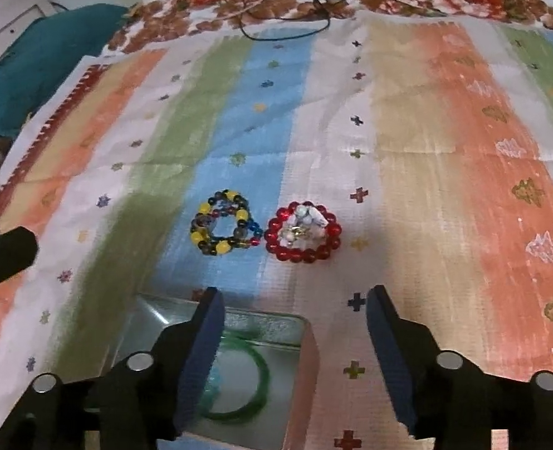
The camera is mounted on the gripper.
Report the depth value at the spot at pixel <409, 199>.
approx. 317 mm

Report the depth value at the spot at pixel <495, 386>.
approx. 65 mm

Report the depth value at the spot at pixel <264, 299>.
approx. 293 mm

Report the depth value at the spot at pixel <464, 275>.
approx. 260 mm

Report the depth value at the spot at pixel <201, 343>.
approx. 96 mm

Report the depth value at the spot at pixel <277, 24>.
approx. 645 mm

